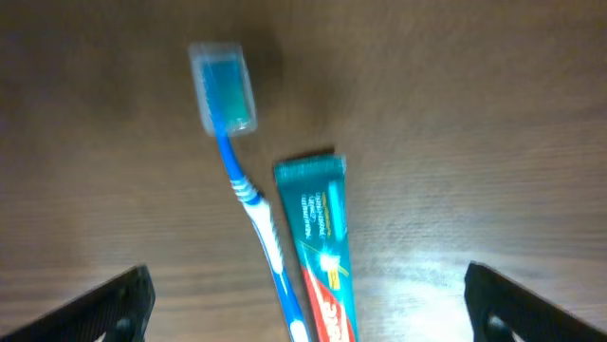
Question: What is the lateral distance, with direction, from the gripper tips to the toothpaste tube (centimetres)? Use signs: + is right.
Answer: 0.4

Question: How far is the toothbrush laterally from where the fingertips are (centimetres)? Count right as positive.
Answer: -2.2

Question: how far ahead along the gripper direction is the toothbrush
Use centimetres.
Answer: 5.8

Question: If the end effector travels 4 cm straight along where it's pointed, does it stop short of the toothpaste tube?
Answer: yes

